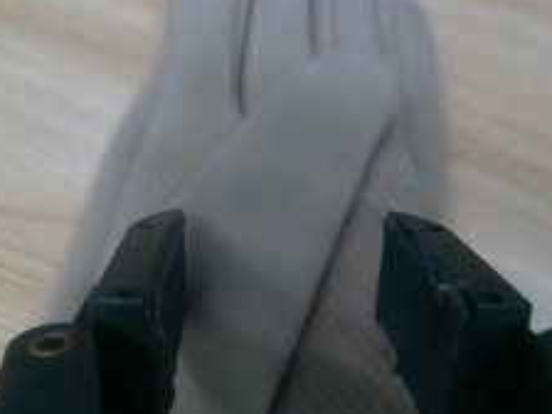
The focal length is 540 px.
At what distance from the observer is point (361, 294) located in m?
0.101

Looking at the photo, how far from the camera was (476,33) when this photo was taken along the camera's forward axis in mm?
162

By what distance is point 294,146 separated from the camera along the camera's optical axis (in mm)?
113

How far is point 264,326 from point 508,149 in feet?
0.289

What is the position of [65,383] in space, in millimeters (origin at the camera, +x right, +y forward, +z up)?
(-23, 56, -19)

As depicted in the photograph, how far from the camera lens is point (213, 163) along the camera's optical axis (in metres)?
0.117

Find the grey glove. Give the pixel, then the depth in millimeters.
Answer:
(289,158), 111 millimeters

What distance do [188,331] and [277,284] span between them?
1.8cm

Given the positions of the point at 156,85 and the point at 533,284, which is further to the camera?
the point at 156,85

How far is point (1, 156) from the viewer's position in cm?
14.1

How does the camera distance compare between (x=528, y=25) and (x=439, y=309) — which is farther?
(x=528, y=25)

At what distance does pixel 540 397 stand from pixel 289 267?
47mm

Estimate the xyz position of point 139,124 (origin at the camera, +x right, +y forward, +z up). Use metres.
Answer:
(-0.038, 0.146, 0.023)

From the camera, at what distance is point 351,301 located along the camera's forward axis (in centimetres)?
10.0

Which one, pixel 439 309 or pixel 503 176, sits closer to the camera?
pixel 439 309

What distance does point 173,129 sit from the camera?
0.438 feet

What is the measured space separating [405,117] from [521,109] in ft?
0.106

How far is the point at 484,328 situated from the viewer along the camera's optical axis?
67 millimetres
